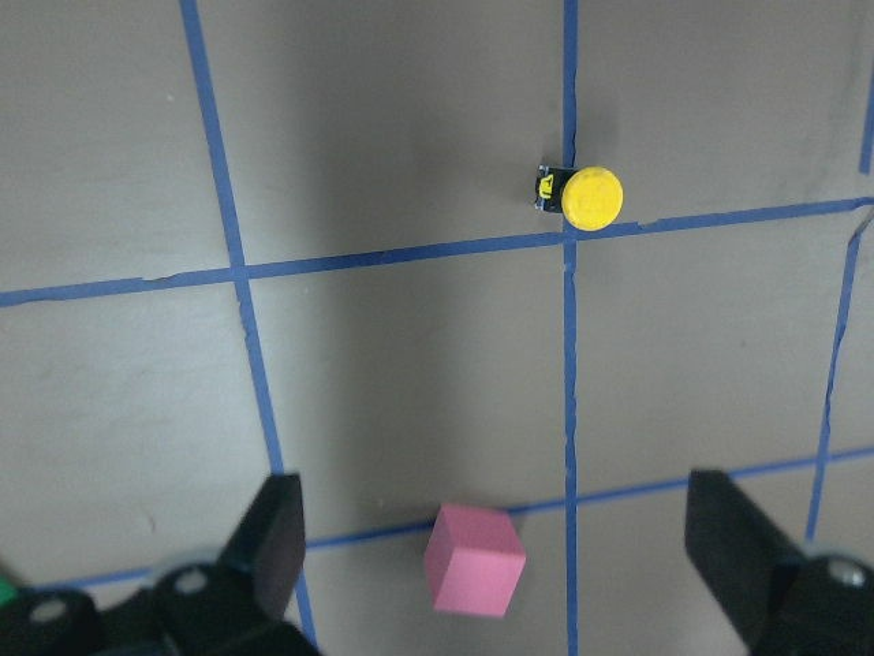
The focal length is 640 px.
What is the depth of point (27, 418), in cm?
44.5
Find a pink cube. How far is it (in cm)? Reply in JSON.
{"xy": [474, 554], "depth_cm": 48.0}
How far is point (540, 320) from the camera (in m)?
0.488
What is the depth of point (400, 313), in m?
0.467
